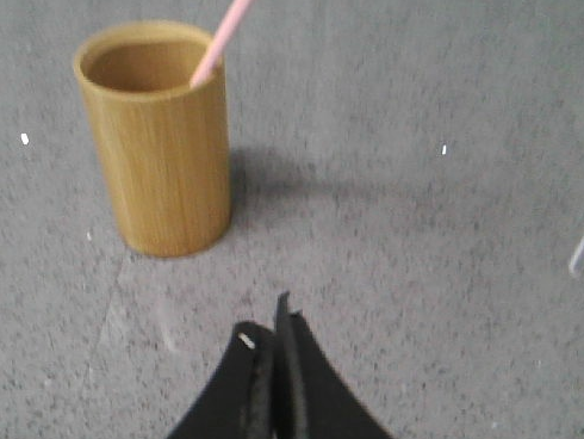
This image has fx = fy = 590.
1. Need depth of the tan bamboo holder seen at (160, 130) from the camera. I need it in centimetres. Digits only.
31.3
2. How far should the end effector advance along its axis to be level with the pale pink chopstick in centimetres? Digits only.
19.9
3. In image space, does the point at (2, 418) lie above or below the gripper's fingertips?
below
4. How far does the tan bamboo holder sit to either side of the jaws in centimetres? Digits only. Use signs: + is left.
5.8
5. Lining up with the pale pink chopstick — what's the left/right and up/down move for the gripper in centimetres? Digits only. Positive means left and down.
1.5, -6.2
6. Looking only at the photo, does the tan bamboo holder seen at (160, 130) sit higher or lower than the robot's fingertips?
higher
